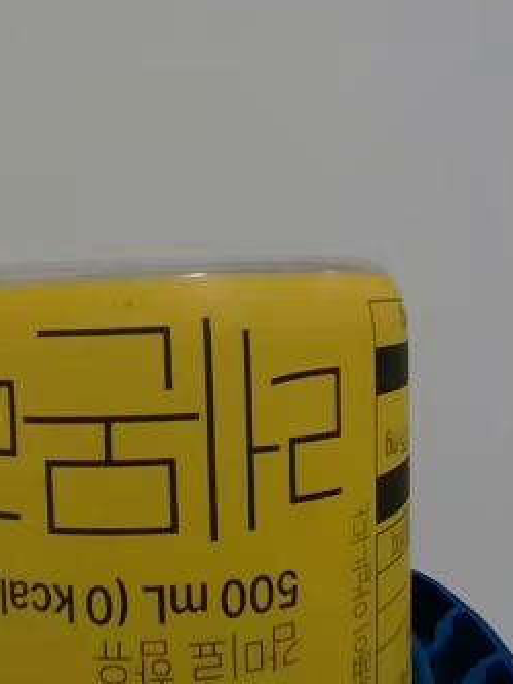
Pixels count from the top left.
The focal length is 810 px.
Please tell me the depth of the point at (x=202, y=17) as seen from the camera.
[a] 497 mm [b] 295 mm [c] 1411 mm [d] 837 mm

[b] 295 mm

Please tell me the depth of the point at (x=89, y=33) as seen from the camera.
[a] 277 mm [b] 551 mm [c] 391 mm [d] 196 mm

[a] 277 mm

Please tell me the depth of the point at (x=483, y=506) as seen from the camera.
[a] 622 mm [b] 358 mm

[b] 358 mm

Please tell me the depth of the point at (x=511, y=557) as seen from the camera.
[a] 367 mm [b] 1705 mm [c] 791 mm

[a] 367 mm

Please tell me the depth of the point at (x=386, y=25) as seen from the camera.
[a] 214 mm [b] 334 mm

[b] 334 mm

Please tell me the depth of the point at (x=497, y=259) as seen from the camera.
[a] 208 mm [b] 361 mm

[b] 361 mm

